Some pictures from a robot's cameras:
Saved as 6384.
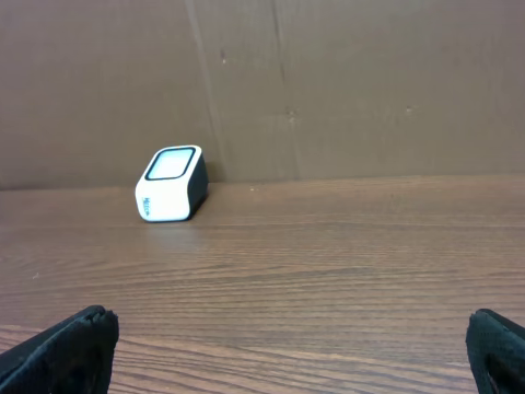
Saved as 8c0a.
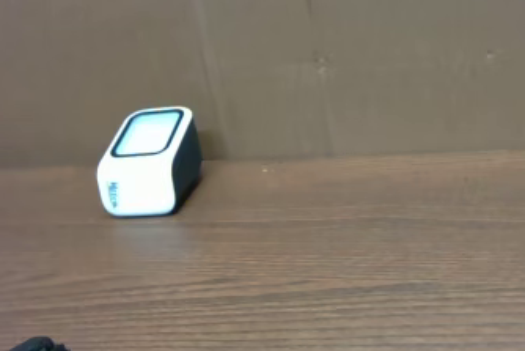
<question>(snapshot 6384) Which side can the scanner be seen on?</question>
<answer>Left</answer>
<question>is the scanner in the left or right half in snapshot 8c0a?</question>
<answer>Left</answer>
